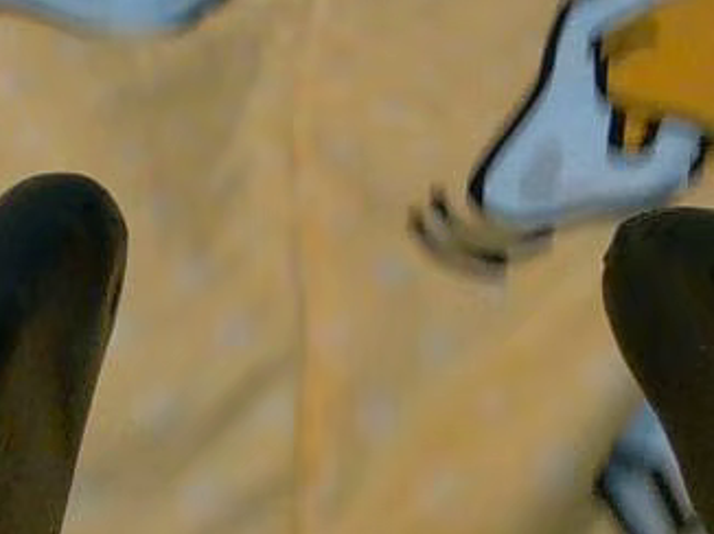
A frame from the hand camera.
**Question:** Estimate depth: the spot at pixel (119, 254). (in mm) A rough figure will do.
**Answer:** About 103 mm from the camera.

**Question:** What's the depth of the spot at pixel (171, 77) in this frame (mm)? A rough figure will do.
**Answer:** Somewhere near 322 mm.

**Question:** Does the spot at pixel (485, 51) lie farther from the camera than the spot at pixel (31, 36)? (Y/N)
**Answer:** Y

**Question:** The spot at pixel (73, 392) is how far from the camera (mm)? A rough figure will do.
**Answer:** About 88 mm from the camera.

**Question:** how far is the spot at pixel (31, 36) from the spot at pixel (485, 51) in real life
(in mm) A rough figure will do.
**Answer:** Roughly 172 mm.

